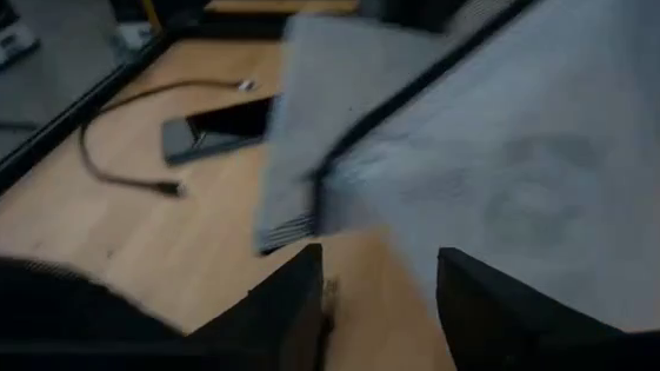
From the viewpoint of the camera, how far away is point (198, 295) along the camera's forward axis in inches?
11.31

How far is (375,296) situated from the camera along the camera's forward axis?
0.904 feet

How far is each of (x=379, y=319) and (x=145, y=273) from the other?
189 mm

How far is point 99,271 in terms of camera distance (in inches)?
12.19

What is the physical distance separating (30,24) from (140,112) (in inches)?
150.64

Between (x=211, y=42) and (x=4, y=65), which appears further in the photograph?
(x=4, y=65)

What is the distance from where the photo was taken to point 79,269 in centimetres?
31.2

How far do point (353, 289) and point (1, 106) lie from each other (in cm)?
298.2

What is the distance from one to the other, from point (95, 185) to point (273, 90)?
0.232 meters

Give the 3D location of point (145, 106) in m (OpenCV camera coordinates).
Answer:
(-0.235, -0.100, 0.488)

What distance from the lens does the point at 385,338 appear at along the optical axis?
252mm

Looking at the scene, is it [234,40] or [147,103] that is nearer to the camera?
[147,103]

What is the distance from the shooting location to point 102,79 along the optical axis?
1.691 ft

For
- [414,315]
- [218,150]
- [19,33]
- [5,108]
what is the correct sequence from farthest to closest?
[19,33]
[5,108]
[218,150]
[414,315]

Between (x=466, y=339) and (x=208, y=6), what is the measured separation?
757 millimetres

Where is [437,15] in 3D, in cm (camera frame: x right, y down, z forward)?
(5.6, -8.8, 19.8)

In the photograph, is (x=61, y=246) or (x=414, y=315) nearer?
(x=414, y=315)

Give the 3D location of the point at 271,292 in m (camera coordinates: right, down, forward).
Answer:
(-0.012, 0.021, 0.075)

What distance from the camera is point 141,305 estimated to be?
284mm

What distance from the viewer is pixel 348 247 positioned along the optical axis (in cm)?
30.8

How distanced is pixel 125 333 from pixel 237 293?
77mm

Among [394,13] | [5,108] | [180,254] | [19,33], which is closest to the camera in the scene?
[394,13]

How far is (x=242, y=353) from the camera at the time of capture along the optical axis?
0.132 ft
